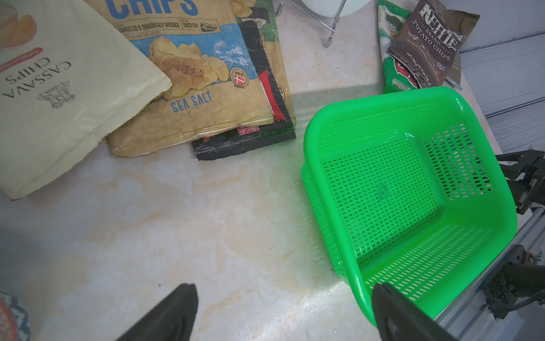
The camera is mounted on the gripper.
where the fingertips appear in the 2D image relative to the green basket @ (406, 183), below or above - below
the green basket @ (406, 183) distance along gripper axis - 27 centimetres
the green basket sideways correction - 25 centimetres to the right
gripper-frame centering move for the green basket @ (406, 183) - 25 centimetres to the right, 9 centimetres down
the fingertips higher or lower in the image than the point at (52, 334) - higher
